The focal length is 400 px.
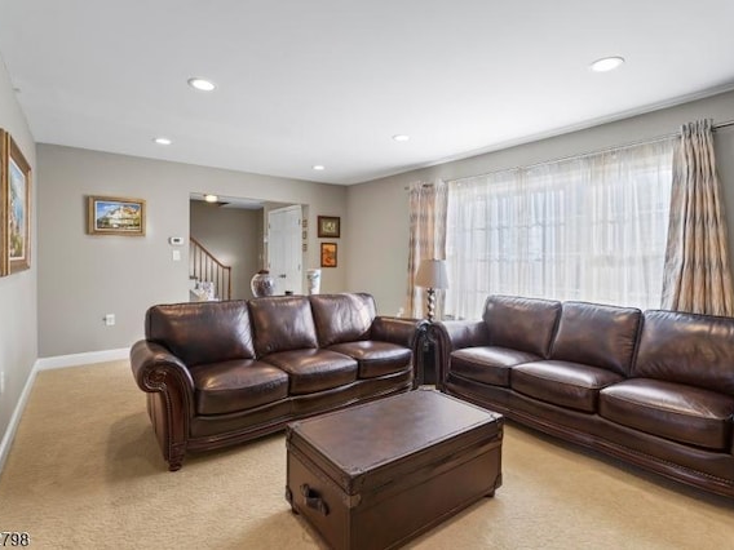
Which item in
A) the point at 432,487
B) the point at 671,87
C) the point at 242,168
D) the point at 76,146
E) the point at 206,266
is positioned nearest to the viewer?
the point at 432,487

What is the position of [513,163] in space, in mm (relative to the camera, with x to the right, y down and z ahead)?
(1590, -1208, 4290)

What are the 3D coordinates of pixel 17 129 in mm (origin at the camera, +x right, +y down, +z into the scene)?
(-2752, -1146, 3194)

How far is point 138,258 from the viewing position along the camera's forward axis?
4.94 metres

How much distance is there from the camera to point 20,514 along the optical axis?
1940mm

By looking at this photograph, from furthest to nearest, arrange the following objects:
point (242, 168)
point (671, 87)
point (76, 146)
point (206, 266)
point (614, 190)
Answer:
1. point (206, 266)
2. point (242, 168)
3. point (76, 146)
4. point (614, 190)
5. point (671, 87)

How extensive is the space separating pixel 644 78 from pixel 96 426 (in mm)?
4588

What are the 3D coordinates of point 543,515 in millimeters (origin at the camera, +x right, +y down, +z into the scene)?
(866, 1181, 1941)

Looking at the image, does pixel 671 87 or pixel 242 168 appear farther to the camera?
pixel 242 168

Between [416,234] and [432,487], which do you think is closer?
[432,487]

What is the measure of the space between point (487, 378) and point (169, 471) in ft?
7.35

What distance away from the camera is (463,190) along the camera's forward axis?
4.79 metres

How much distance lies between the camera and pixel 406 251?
5.60 metres

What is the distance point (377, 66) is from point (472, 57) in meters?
0.59

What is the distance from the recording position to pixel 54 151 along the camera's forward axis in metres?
4.45

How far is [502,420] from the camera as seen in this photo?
6.81 feet

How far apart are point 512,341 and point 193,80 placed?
3290mm

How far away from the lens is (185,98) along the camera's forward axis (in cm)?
316

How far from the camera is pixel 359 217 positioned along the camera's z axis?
6.47m

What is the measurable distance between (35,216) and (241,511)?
409cm

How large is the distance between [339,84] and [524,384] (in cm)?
252

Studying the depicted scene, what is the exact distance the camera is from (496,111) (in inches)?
132

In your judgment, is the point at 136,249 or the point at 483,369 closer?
the point at 483,369
